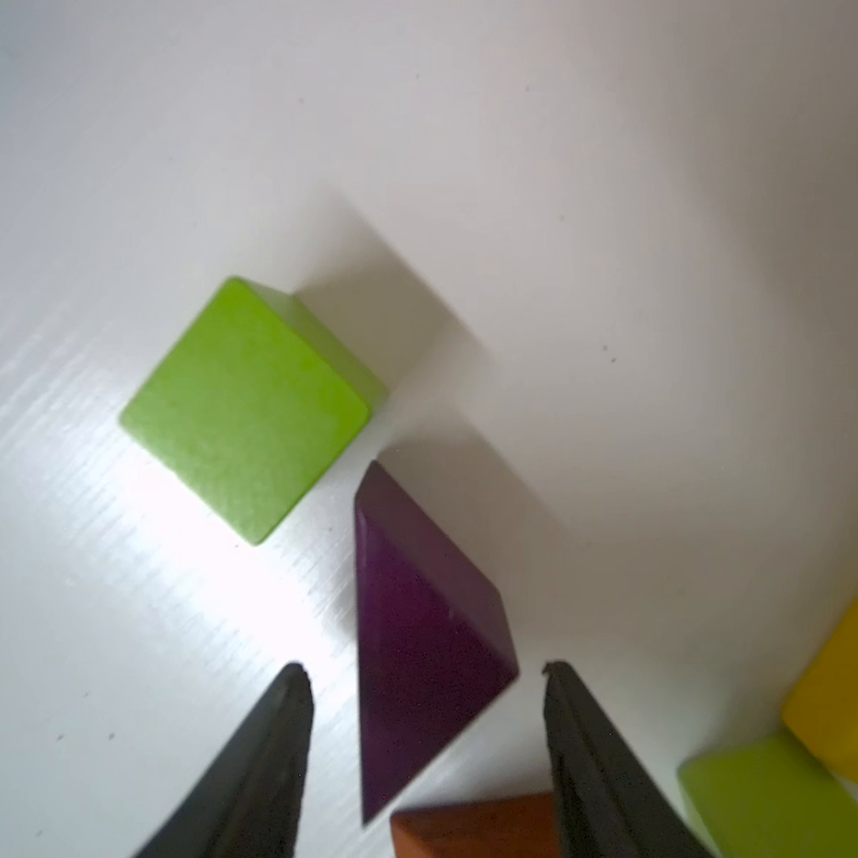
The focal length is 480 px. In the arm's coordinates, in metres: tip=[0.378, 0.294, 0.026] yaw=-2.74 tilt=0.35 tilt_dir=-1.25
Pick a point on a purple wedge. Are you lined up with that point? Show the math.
Purple wedge: at (422, 638)
Where the gripper would land: (423, 694)
Offset right in the image ≈ -0.001 m
Offset up in the image ≈ 0.017 m
Image right, in the arm's axes = (cos(yaw), sin(yaw)) = (cos(-2.74), sin(-2.74)) = (-0.920, -0.391)
Image up, in the arm's axes = (-sin(yaw), cos(yaw)) = (0.391, -0.920)
Move = offset right × image right + offset up × image up = -0.001 × (-0.920, -0.391) + 0.017 × (0.391, -0.920) = (0.008, -0.015) m
Goal = tip + move = (0.378, 0.294) + (0.008, -0.015) = (0.386, 0.279) m
Length of the move = √(0.008² + (-0.015)²) = 0.017 m
Lined up (within 0.02 m)? 0.017 < 0.02, so yes
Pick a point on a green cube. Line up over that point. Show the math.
Green cube: at (243, 409)
Where the gripper would land: (423, 694)
Offset right in the image ≈ -0.029 m
Offset up in the image ≈ 0.054 m
Image right, in the arm's axes = (cos(yaw), sin(yaw)) = (cos(-2.74), sin(-2.74)) = (-0.920, -0.391)
Image up, in the arm's axes = (-sin(yaw), cos(yaw)) = (0.391, -0.920)
Move = offset right × image right + offset up × image up = -0.029 × (-0.920, -0.391) + 0.054 × (0.391, -0.920) = (0.048, -0.038) m
Goal = tip + move = (0.378, 0.294) + (0.048, -0.038) = (0.426, 0.256) m
Length of the move = √(0.048² + (-0.038)²) = 0.061 m
Lined up before moving (within 0.02 m)? 0.061 ≥ 0.02, so no
